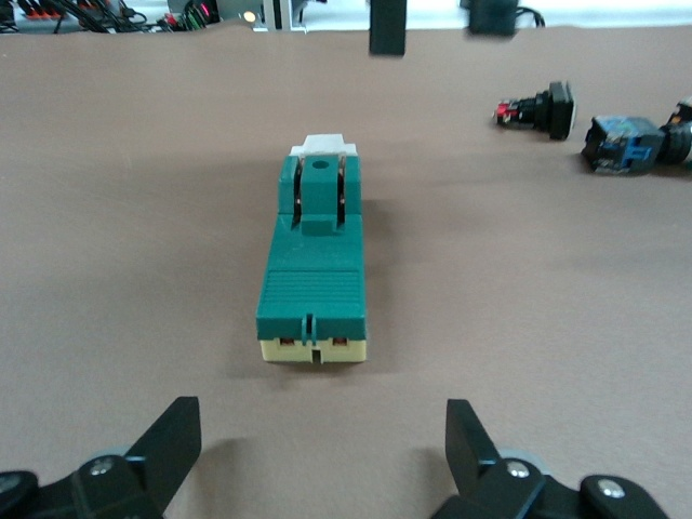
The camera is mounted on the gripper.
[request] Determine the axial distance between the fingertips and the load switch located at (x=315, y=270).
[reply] 0.8 in
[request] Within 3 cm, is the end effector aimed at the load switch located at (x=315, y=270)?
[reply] No
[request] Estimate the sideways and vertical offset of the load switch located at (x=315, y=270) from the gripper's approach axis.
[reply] Left 0.2 in, up 2.3 in
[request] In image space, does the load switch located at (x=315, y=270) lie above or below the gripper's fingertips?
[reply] Above
